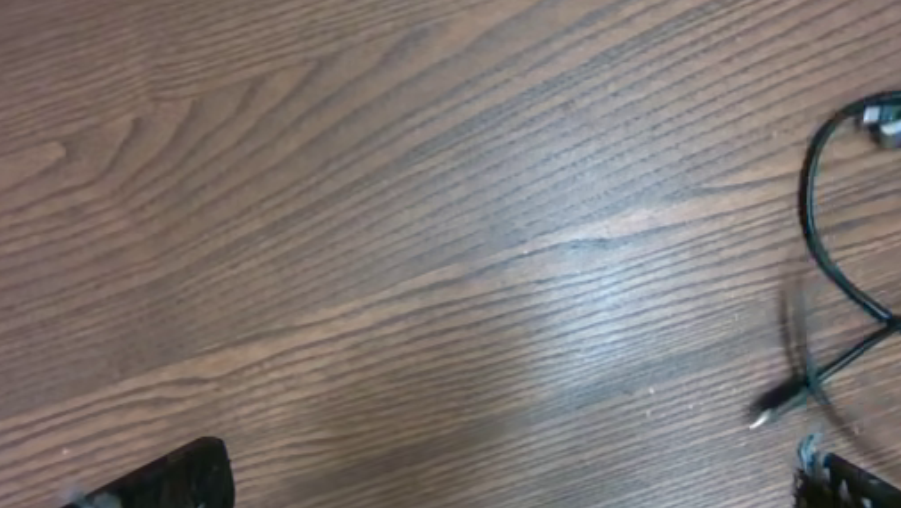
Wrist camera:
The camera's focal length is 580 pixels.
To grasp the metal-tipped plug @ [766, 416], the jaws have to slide right.
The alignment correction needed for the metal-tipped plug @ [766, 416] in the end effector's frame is 11.4 centimeters right and 10.8 centimeters down.
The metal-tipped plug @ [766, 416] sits 26.9 centimeters from the camera.
